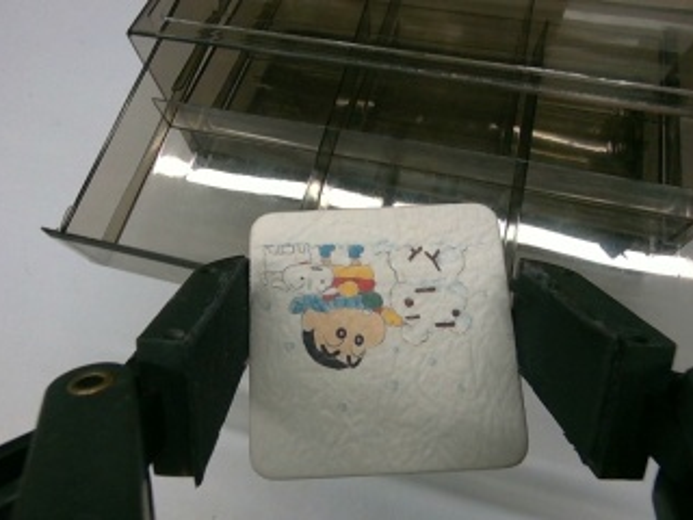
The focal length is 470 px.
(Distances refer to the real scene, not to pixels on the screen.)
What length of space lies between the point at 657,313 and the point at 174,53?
24.6 cm

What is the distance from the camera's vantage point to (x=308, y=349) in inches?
3.64

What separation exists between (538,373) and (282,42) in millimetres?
142

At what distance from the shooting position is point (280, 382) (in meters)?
0.091

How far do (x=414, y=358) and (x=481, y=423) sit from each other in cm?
1.7

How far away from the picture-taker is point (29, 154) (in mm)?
288

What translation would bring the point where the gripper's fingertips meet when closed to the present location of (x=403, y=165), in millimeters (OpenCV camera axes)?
(14, -42, 64)

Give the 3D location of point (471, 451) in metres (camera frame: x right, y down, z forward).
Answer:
(0.023, 0.036, 0.088)

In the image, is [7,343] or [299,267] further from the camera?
[7,343]

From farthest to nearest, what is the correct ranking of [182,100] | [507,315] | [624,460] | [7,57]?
[7,57], [182,100], [507,315], [624,460]

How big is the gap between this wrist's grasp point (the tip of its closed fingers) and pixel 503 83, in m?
0.088

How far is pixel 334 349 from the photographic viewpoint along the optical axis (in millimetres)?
92

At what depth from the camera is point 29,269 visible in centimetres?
25.4

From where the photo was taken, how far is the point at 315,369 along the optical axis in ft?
0.300

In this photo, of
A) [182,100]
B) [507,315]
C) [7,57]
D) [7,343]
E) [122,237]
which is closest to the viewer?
[507,315]

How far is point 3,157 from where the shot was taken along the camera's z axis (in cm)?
28.9

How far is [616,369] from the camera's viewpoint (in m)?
0.068

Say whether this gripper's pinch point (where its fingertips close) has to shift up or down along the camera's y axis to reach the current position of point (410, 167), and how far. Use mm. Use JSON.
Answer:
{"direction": "up", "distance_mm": 41}

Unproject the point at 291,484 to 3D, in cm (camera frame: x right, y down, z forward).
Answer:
(-2.4, 9.6, 20.1)

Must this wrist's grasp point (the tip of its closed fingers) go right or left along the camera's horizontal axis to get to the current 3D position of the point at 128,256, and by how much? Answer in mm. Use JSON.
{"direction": "left", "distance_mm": 77}

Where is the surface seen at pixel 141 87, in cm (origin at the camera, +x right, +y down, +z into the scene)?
(-7.8, -6.5, 17.7)

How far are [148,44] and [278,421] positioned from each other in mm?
158

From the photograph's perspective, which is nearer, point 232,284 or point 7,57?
point 232,284

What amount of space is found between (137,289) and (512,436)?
211 mm

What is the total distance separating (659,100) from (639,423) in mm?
121

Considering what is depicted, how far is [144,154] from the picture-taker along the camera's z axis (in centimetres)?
18.7
